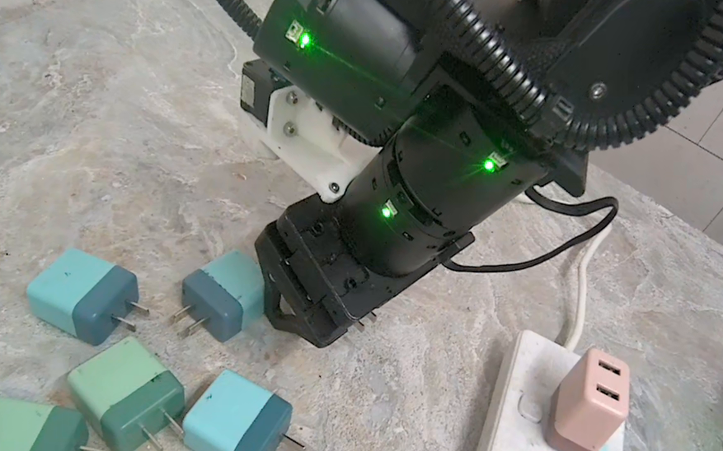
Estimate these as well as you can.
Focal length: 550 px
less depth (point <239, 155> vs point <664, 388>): point <664, 388>
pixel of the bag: bag not found
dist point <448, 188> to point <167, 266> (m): 0.226
